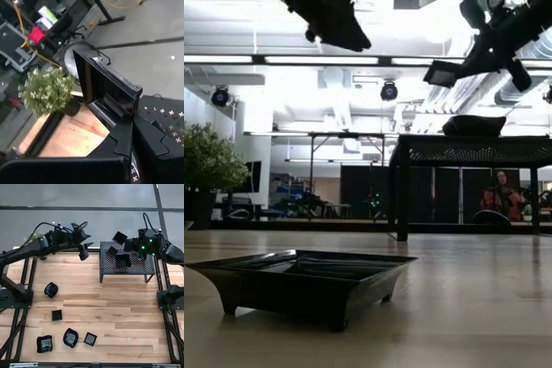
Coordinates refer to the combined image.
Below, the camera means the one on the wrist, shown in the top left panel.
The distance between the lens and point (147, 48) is 203 cm.
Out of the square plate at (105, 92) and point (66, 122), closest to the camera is the square plate at (105, 92).
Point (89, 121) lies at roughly 60 cm from the camera.
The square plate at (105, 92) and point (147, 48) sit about 210 cm from each other.
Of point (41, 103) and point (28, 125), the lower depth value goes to point (41, 103).
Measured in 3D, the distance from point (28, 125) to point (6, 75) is 134 cm.
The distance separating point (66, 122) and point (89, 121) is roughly 13 cm.
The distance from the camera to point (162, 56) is 176 cm.
